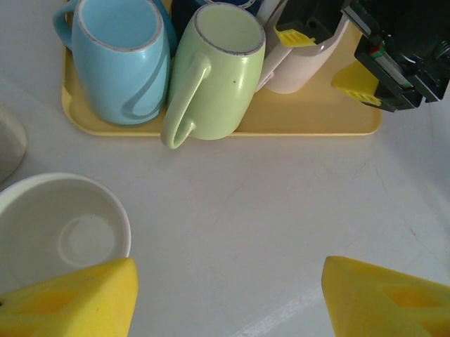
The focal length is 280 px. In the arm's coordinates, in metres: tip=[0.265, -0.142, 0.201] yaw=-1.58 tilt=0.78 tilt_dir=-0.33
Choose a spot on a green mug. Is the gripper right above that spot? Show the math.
Green mug: pixel (219, 57)
Spot straight below the gripper: (173, 257)
Gap right in the image ≈ 0.017 m
Gap up in the image ≈ 0.141 m
Image right, in the arm's axes = (cos(yaw), sin(yaw)) = (cos(-1.58), sin(-1.58)) = (-0.009, -1.000)
Image up, in the arm's axes = (-sin(yaw), cos(yaw)) = (1.000, -0.009)
Move = gap right × image right + gap up × image up = 0.017 × (-0.009, -1.000) + 0.141 × (1.000, -0.009) = (0.141, -0.018) m
New position = tip + move = (0.265, -0.142) + (0.141, -0.018) = (0.406, -0.160) m
Length of the move = √(0.141² + (-0.018)²) = 0.142 m
Lined up (within 0.02 m)? 0.142 ≥ 0.02, so no
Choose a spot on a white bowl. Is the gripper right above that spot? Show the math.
White bowl: pixel (65, 224)
Spot straight below the gripper: (173, 257)
Gap right in the image ≈ -0.097 m
Gap up in the image ≈ 0.030 m
Image right, in the arm's axes = (cos(yaw), sin(yaw)) = (cos(-1.58), sin(-1.58)) = (-0.009, -1.000)
Image up, in the arm's axes = (-sin(yaw), cos(yaw)) = (1.000, -0.009)
Move = gap right × image right + gap up × image up = -0.097 × (-0.009, -1.000) + 0.030 × (1.000, -0.009) = (0.031, 0.097) m
New position = tip + move = (0.265, -0.142) + (0.031, 0.097) = (0.296, -0.045) m
Length of the move = √(0.031² + 0.097²) = 0.102 m
Lined up (within 0.02 m)? 0.102 ≥ 0.02, so no
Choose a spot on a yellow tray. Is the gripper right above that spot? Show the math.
Yellow tray: pixel (318, 110)
Spot straight below the gripper: (173, 257)
Gap right in the image ≈ 0.175 m
Gap up in the image ≈ 0.176 m
Image right, in the arm's axes = (cos(yaw), sin(yaw)) = (cos(-1.58), sin(-1.58)) = (-0.009, -1.000)
Image up, in the arm's axes = (-sin(yaw), cos(yaw)) = (1.000, -0.009)
Move = gap right × image right + gap up × image up = 0.175 × (-0.009, -1.000) + 0.176 × (1.000, -0.009) = (0.174, -0.177) m
New position = tip + move = (0.265, -0.142) + (0.174, -0.177) = (0.439, -0.319) m
Length of the move = √(0.174² + (-0.177)²) = 0.248 m
Lined up (within 0.02 m)? 0.248 ≥ 0.02, so no
